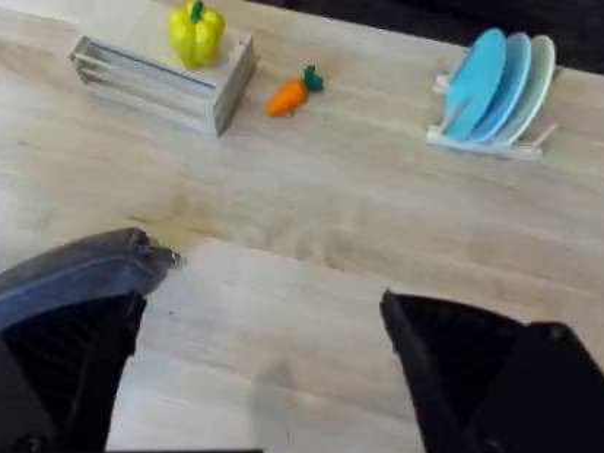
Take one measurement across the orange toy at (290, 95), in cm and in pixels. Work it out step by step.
Real size ≈ 7.6 cm
Endpoints: (266, 113), (318, 75)
Size in pixels = √((318 − 266)² + (113 − 75)²) = 64 px
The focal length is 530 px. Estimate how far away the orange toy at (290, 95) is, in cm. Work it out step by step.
Depth = focal length × real size / size in pixels = 530 × 7.6 / 64 = 62.9 cm
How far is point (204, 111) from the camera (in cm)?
61.3
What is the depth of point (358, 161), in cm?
62.4
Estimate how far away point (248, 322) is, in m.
0.579
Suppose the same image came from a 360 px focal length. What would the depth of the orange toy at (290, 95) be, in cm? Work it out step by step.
Depth = focal length × real size / size in pixels = 360 × 7.6 / 64 = 42.8 cm
